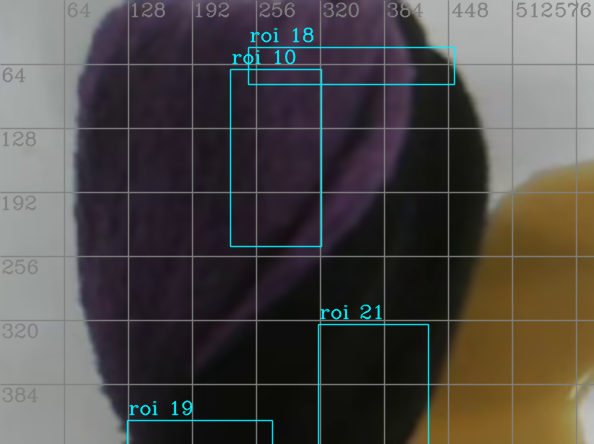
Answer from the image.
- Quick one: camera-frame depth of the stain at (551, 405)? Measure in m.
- 0.150 meters, roughly.
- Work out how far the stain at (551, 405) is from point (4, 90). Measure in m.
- Around 0.106 meters, point to point.
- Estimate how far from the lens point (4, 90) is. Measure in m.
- Approximately 0.162 meters.
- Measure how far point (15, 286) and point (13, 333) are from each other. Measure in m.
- Around 0.009 meters.
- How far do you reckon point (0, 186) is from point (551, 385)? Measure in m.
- roughly 0.099 meters
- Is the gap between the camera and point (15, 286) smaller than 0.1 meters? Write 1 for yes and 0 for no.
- 0
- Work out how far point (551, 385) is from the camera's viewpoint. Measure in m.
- It's 0.150 meters away.
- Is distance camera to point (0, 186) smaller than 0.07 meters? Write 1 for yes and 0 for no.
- 0
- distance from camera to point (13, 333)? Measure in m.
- Close to 0.164 meters.
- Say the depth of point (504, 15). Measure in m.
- I'd estimate 0.149 meters.
